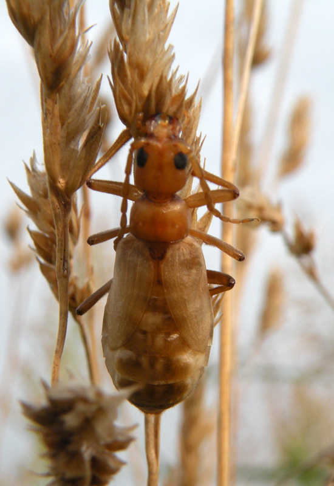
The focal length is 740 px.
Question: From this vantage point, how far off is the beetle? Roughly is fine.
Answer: In this image, the depth of the beetle is roughly 3 centimeters.

